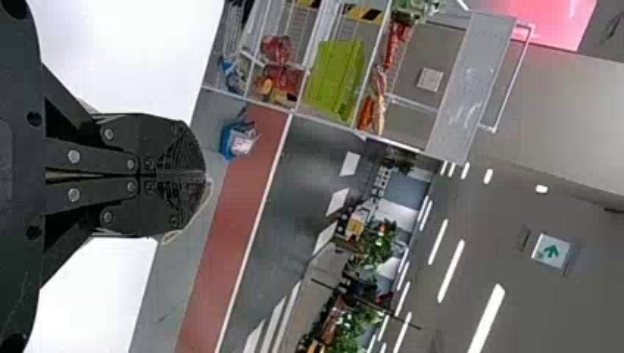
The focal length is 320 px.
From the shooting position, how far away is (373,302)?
6490mm

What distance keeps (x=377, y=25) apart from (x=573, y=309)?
8.250ft

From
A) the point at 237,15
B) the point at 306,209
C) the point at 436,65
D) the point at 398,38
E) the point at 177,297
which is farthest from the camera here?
the point at 306,209

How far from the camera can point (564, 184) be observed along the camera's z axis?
76.70 inches

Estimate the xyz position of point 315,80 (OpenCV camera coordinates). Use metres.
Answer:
(0.016, -0.440, 1.476)

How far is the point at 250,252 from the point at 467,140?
2607mm

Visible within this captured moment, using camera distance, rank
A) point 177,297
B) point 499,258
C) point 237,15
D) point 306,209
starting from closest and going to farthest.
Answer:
point 237,15 → point 177,297 → point 499,258 → point 306,209

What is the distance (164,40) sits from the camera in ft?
1.572

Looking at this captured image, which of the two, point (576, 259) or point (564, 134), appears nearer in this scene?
point (564, 134)

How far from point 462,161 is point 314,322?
10.309m

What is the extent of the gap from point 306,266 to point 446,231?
3609 mm

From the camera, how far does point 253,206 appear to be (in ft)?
10.309

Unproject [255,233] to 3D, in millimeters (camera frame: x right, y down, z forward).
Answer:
(-603, 617, 3385)

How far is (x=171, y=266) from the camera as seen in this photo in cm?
215.8

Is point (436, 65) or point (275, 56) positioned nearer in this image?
point (275, 56)

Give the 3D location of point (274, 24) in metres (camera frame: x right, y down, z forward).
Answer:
(-0.250, -1.002, 2.105)

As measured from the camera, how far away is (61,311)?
475mm

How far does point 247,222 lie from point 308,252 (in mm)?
3432

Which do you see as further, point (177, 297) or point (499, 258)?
point (499, 258)

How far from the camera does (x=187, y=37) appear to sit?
519mm

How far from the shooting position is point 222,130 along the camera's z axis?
215.7cm

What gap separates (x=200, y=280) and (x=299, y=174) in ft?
6.218

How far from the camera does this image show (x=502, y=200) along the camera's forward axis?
15.505 feet
